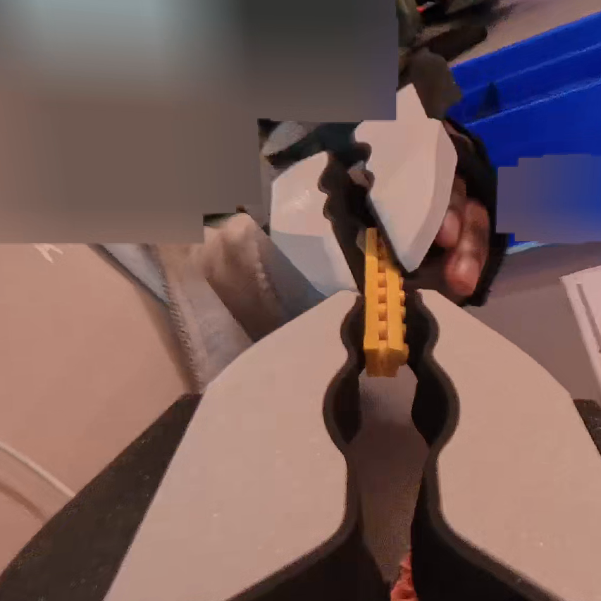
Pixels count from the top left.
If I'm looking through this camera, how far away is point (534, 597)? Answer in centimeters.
I'd say 5.8 cm.
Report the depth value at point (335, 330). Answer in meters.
The camera is 0.110 m from point (335, 330).
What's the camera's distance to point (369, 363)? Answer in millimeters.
About 122 mm.
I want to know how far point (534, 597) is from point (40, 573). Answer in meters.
Roughly 0.058 m in a straight line.
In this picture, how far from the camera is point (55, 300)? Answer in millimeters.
232 mm, roughly.
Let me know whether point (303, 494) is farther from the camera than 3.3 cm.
Yes
